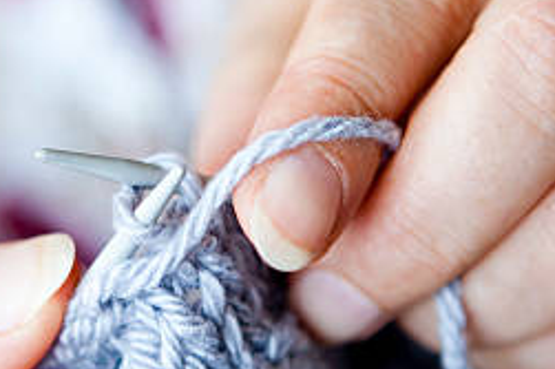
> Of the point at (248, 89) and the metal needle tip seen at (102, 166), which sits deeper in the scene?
point at (248, 89)
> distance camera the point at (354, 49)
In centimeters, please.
15.9
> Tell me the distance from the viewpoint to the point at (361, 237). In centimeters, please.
16.1
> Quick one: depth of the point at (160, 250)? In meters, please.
0.149
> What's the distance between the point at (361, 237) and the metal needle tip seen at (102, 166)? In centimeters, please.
3.8
